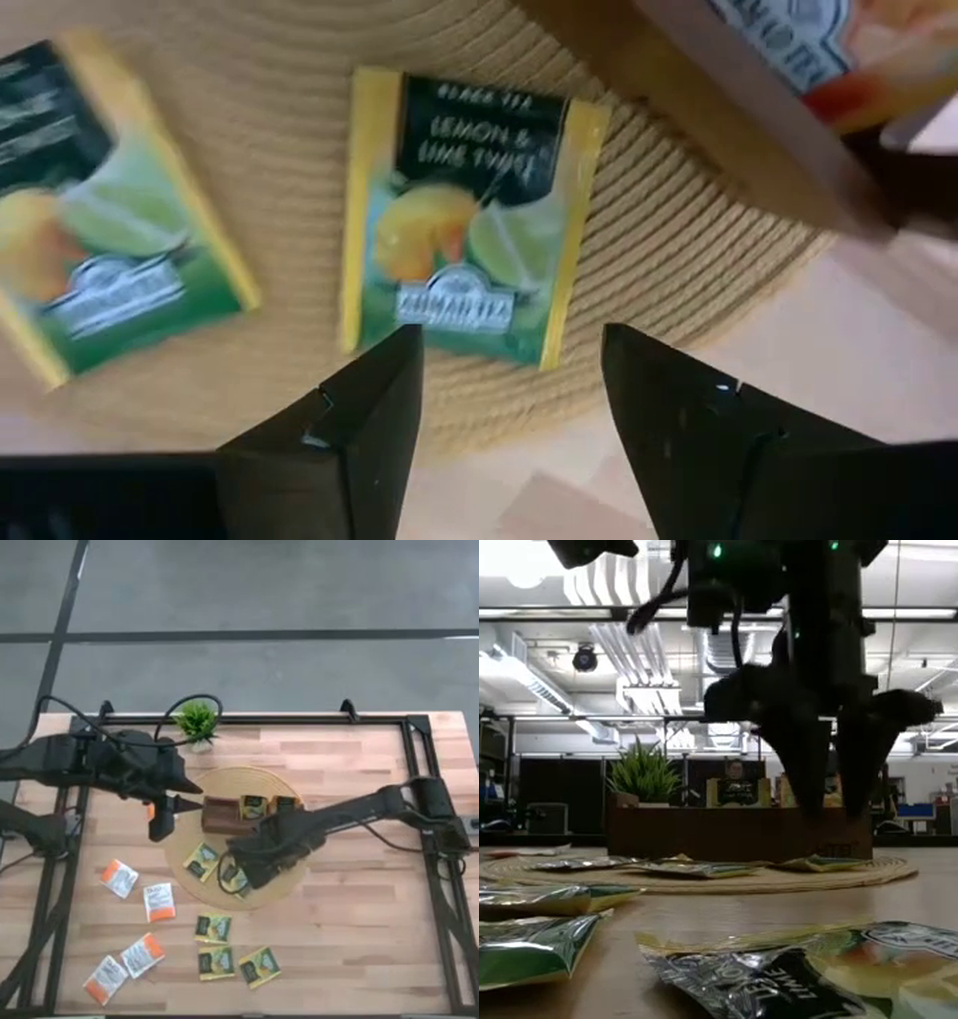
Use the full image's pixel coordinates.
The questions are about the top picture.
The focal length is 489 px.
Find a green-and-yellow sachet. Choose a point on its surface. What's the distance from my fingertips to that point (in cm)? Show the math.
Where the fingertips would meet: pixel (524, 349), depth ≈ 10.9 cm
Green-and-yellow sachet: pixel (468, 218), depth ≈ 13.3 cm
Ahead = object depth − fingertip depth = 13.3 − 10.9 = 2.4 cm
Right of the fingertips ≈ -1.3 cm
Down from the fingertips ≈ -3.1 cm
Straight-line distance = √(ahead² + right² + down²) = √(2.4² + (-1.3)² + (-3.1)²) = 4.1 cm
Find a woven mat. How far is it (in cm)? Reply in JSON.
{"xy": [675, 225], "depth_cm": 14.1}
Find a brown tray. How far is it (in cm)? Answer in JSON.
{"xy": [719, 104], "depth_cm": 9.9}
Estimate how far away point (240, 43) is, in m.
0.118
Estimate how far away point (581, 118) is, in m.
0.128
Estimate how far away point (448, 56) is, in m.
0.123
